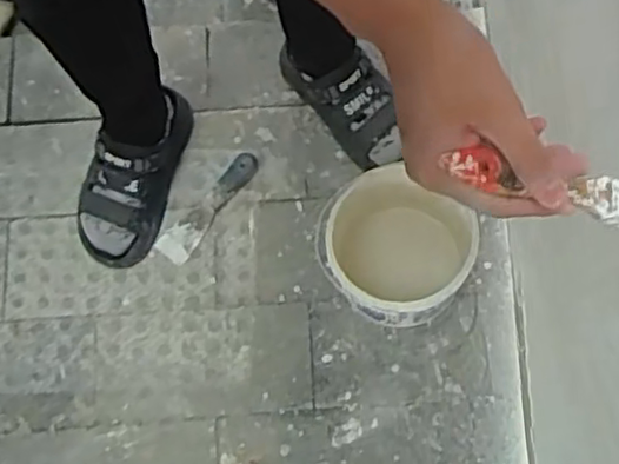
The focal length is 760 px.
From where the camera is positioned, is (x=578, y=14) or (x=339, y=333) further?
(x=339, y=333)

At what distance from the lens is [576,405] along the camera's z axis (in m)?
0.765

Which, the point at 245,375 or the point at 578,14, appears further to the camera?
the point at 245,375

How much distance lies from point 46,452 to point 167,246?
331 mm

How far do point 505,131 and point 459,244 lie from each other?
0.698 m

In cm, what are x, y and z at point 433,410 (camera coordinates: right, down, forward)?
(17.7, 25.4, 105.9)

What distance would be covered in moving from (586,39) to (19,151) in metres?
0.882

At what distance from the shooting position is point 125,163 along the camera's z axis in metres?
1.097

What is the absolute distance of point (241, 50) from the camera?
49.09 inches

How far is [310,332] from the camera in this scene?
1106 mm

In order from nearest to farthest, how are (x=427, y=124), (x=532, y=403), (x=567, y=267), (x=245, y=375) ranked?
(x=427, y=124) → (x=567, y=267) → (x=532, y=403) → (x=245, y=375)

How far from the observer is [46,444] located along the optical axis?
1.104m

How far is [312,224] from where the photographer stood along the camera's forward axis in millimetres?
1156

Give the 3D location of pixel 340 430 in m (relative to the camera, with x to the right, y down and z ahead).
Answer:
(0.045, 0.280, 1.066)

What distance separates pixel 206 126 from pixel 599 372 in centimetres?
73.7

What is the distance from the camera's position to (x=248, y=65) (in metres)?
1.230

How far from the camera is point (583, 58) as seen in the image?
67.7cm

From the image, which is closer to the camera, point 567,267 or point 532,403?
point 567,267

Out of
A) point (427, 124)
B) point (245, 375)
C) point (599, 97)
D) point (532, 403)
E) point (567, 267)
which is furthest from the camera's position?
point (245, 375)

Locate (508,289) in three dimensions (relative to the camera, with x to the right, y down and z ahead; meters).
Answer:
(0.294, 0.084, 1.091)

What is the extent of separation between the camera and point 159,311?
3.706 feet

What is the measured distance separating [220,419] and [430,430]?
0.974ft

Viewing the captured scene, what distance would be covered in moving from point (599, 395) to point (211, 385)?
597 millimetres
